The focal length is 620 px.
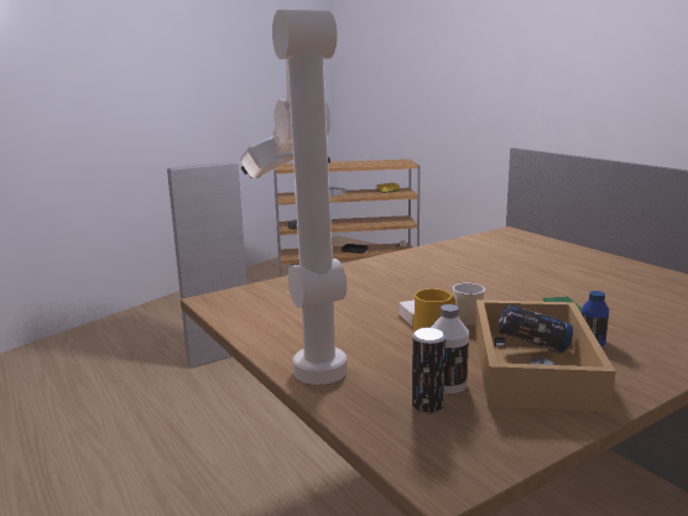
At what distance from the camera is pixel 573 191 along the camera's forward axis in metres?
1.900

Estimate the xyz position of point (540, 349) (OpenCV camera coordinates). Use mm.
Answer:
(392, 183, 1231)

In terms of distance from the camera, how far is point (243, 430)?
2.129 meters

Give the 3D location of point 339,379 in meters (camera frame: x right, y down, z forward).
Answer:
(-0.008, 0.222, 1.133)

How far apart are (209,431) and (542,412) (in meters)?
1.401

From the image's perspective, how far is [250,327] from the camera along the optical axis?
137.8 cm

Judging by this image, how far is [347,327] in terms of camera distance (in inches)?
53.75

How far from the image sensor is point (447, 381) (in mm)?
1077

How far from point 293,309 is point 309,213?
46.8cm

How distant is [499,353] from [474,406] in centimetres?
20.8

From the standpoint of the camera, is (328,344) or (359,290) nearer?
(328,344)

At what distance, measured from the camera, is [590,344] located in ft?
3.580

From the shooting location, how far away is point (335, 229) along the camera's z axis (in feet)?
9.554

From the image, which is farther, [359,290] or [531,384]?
[359,290]

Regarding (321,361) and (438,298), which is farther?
(438,298)

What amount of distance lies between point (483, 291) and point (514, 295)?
8.80 inches

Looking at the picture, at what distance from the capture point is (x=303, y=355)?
1.160 meters

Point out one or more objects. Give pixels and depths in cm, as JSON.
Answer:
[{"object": "bottle", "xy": [454, 349], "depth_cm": 105.8}, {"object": "jar", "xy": [535, 328], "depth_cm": 118.2}, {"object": "can", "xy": [428, 370], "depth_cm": 99.5}]
